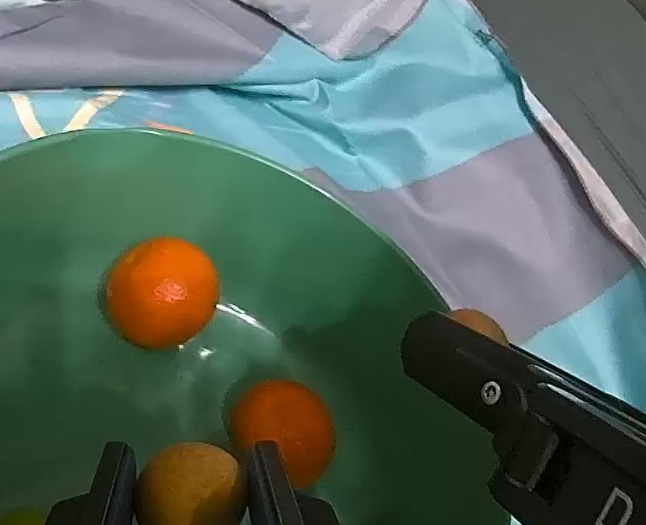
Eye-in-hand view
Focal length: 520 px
- Estimate the true distance between pixel (x=6, y=362) and pixel (x=121, y=269).
- 58 mm
- I'd like to know the distance between pixel (x=23, y=410) and pixel (x=584, y=467).
- 175 mm
- Compute the depth of pixel (x=23, y=410) in camera coordinates.
- 157 mm
